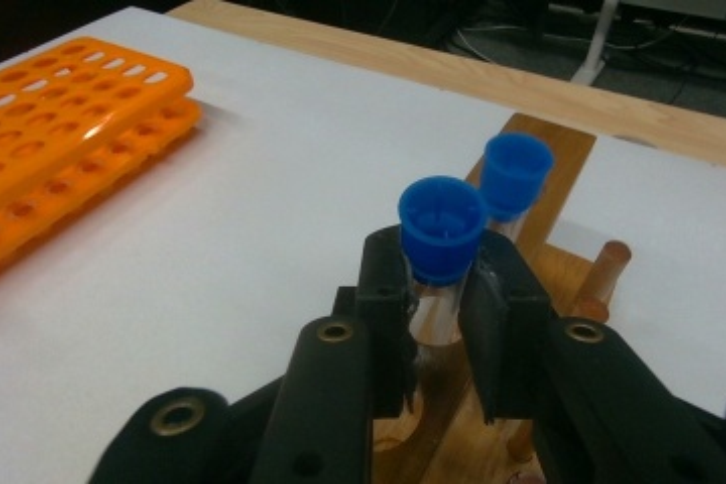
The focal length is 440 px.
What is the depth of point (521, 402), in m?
0.078
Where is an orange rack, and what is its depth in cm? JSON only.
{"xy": [83, 109], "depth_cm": 27.1}
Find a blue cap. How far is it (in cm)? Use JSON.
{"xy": [517, 156], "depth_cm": 8.8}
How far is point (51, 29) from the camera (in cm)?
101.4
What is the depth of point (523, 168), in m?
0.087
